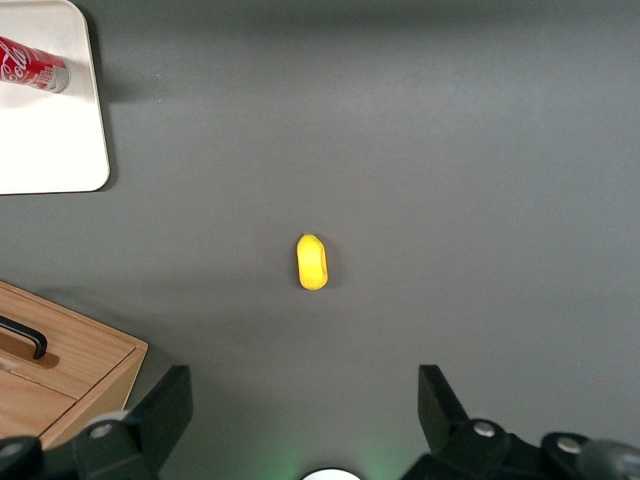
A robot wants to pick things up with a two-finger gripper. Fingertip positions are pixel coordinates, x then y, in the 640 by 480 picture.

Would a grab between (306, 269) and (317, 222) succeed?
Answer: No

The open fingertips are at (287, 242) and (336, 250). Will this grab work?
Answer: Yes

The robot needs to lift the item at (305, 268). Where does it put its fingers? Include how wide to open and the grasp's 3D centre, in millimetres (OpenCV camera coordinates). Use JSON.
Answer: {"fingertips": [[293, 261], [332, 260]], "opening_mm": 61, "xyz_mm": [-18, 31, 596]}

